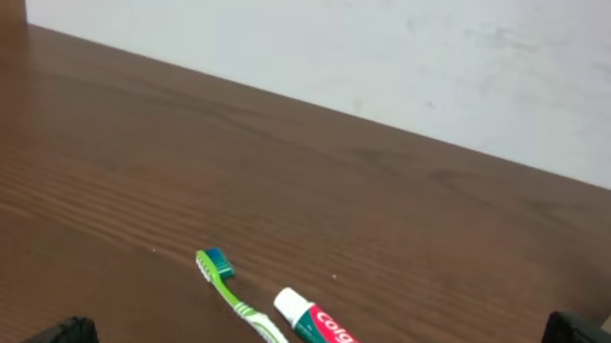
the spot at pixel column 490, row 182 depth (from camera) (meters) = 0.545
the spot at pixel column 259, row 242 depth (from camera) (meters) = 0.374
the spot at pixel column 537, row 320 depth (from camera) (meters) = 0.359
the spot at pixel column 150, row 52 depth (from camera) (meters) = 0.654
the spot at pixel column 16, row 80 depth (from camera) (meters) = 0.528
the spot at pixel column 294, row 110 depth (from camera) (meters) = 0.605
